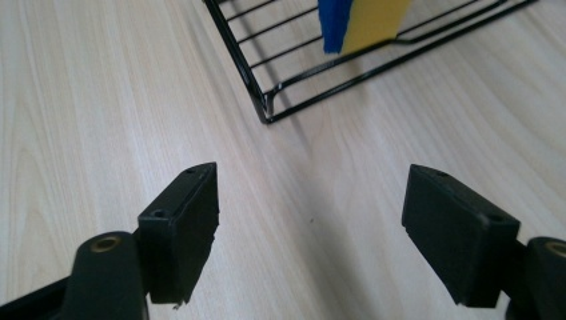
With the spot at pixel (514,295) as zero, what's the depth of the spot at pixel (175,87)? Roughly is fine. 13 cm
Depth check: is the sponge at (361,23) in front of the spot at pixel (23,147) from the camera's point of view? True or false? true
Work out which of the spot at pixel (90,23) and the spot at pixel (244,159) is closer to the camera. the spot at pixel (244,159)
Is the spot at pixel (397,227) at less than 11 cm from the camera? True or false? false
Can you tell how far the spot at pixel (95,52) is from the camera? Roughly is fine. 21 cm
